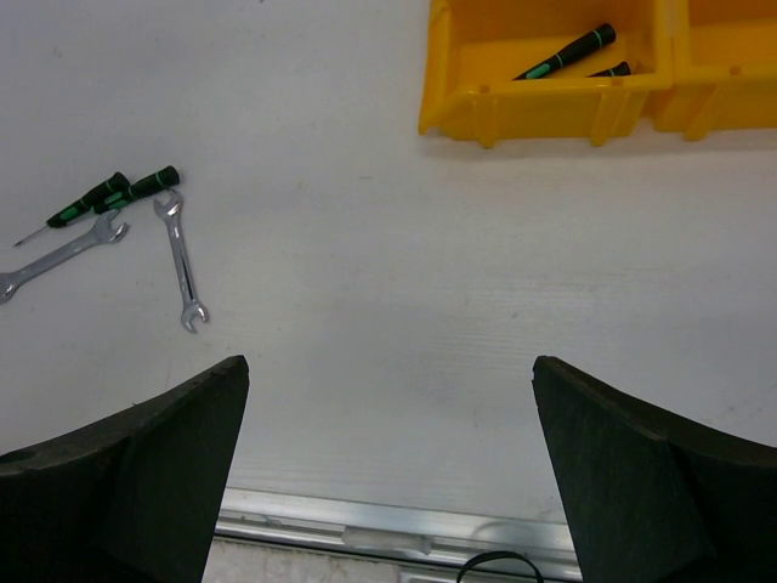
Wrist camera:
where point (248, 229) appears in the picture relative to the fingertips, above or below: above
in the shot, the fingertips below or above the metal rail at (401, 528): above
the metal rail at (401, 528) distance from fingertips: 0.254m
